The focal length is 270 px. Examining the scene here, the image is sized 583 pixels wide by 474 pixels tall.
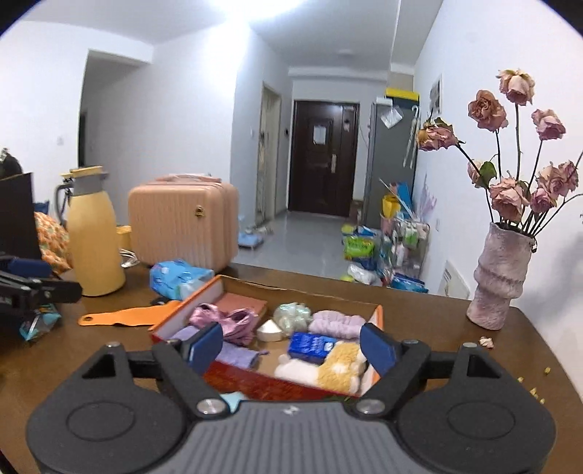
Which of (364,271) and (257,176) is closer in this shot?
(364,271)

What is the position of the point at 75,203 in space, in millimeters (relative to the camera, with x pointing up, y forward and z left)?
(140, 470, 508)

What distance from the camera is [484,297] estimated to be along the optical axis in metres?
0.509

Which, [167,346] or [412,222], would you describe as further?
[412,222]

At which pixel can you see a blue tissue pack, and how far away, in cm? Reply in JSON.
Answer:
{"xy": [312, 346], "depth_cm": 42.2}

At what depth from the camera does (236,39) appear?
7.142 feet

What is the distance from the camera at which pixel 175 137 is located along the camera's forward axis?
2.740 meters

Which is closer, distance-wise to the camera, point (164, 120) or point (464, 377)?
point (464, 377)

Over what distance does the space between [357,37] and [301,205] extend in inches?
124.22

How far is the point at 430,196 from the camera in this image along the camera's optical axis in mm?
1974

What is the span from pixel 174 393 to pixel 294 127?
5.078 meters

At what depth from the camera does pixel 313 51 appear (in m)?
3.051

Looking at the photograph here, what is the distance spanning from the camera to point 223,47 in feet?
7.341

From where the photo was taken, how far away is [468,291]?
1.049m

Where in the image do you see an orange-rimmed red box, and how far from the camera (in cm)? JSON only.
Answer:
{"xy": [255, 383], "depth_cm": 31.5}

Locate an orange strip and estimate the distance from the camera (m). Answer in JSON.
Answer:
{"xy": [128, 315], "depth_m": 0.486}

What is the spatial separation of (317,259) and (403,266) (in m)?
1.066

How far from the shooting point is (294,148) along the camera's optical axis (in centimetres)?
463.3

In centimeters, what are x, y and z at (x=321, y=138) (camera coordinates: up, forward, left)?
(222.4, 444.8, -50.6)

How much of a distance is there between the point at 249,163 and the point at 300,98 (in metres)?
2.116
